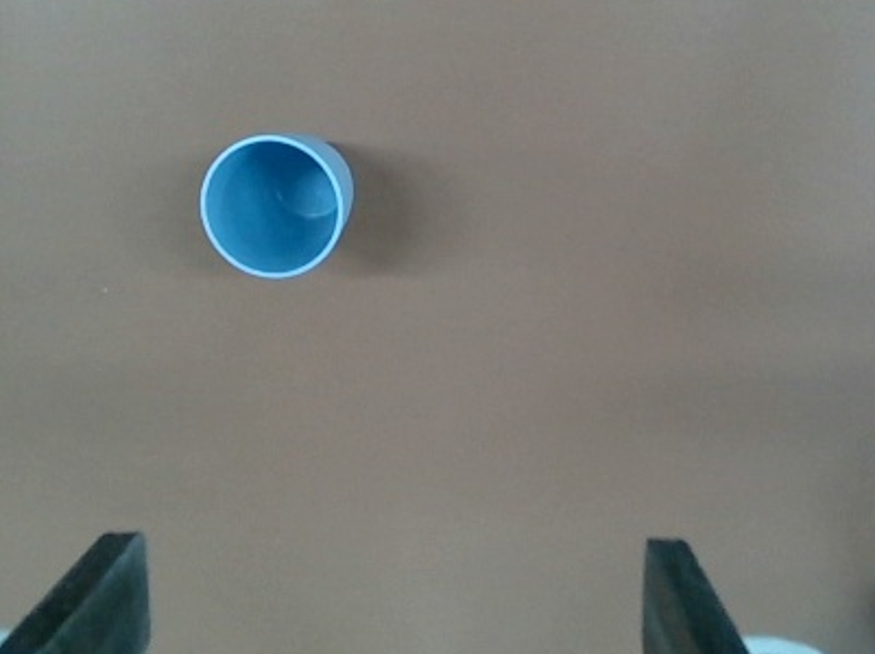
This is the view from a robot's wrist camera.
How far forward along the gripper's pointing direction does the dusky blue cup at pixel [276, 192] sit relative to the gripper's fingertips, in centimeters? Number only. 39.9
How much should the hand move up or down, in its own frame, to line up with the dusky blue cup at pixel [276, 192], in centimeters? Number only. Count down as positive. -5.3
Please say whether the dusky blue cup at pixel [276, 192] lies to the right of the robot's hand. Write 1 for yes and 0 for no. 0
